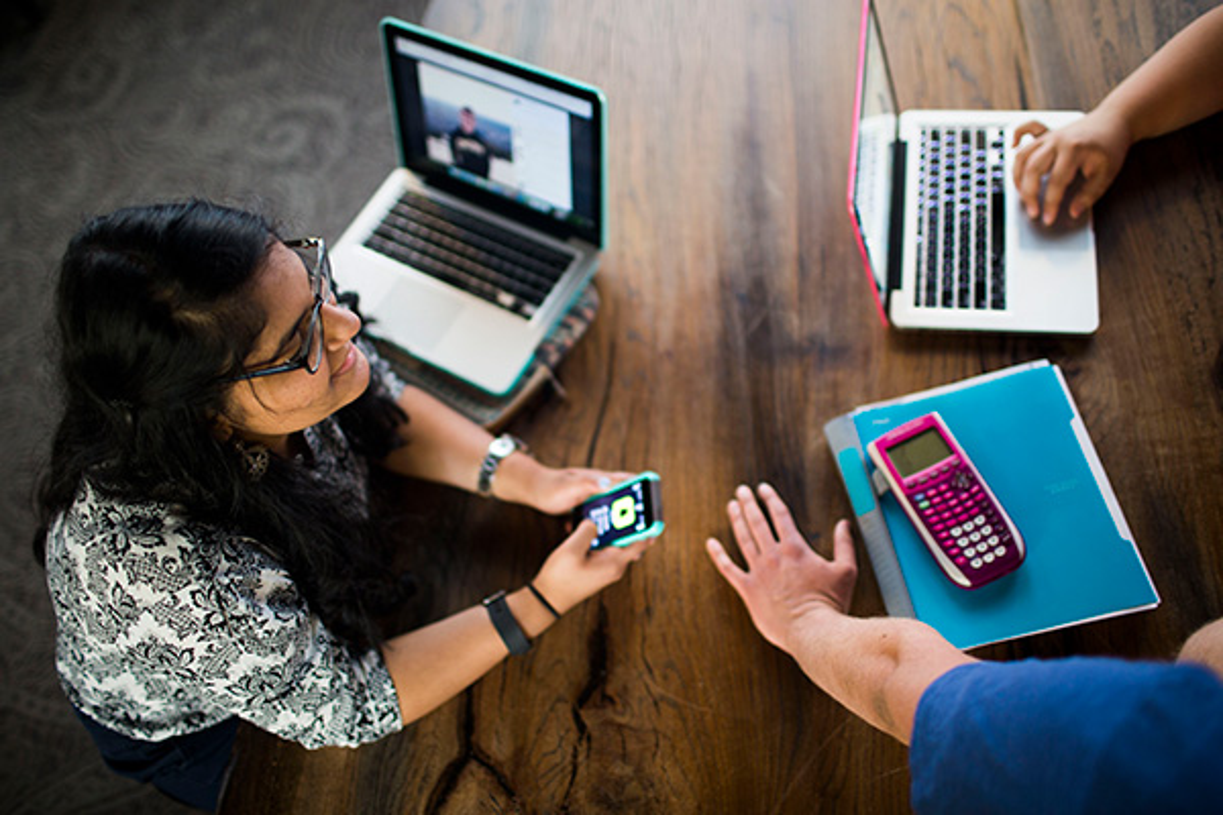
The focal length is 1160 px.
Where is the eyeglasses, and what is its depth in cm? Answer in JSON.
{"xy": [314, 327], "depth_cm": 115.4}
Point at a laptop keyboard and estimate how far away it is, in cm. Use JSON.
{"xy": [469, 253], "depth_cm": 151.7}
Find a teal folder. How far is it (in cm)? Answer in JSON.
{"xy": [1028, 487], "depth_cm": 130.2}
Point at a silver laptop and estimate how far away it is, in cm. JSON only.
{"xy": [480, 206], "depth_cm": 153.5}
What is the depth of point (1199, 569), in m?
1.29
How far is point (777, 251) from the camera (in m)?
1.51
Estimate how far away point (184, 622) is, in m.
1.14
